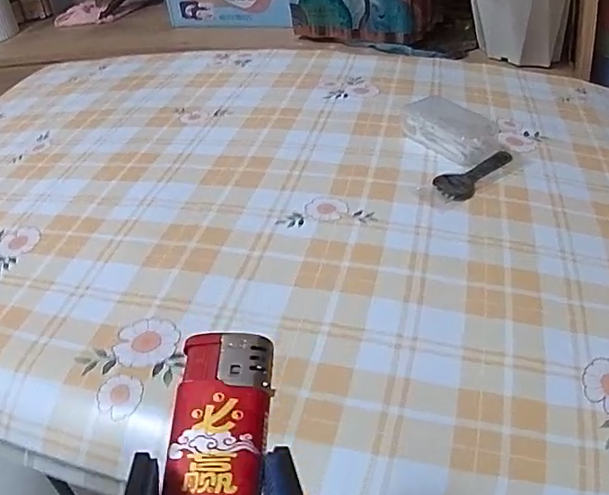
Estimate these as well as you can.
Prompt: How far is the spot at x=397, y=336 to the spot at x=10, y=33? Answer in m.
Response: Approximately 1.343 metres

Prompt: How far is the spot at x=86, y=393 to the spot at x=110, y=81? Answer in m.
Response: Approximately 0.518 metres

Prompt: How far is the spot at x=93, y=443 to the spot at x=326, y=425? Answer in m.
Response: Approximately 0.123 metres

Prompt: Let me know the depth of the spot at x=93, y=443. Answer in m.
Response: Approximately 0.262 metres

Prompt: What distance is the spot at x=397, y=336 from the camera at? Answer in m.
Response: Approximately 0.303 metres

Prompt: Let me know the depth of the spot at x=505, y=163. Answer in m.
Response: Approximately 0.450 metres

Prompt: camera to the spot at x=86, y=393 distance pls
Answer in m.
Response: Approximately 0.277 metres

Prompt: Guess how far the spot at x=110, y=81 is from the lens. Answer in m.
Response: Approximately 0.677 metres

